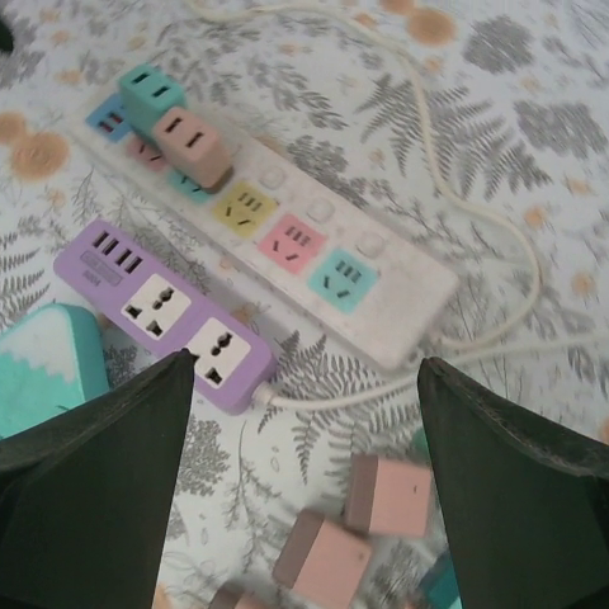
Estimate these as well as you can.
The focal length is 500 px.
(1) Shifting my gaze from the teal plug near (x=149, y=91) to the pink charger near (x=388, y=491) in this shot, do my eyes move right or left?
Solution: right
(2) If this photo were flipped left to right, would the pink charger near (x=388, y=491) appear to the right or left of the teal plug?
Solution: left
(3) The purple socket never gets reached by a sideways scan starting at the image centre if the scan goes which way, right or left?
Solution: right
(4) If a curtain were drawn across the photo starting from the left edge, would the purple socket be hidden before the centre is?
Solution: yes
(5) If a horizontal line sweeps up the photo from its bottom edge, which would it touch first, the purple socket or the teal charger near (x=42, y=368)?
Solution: the teal charger
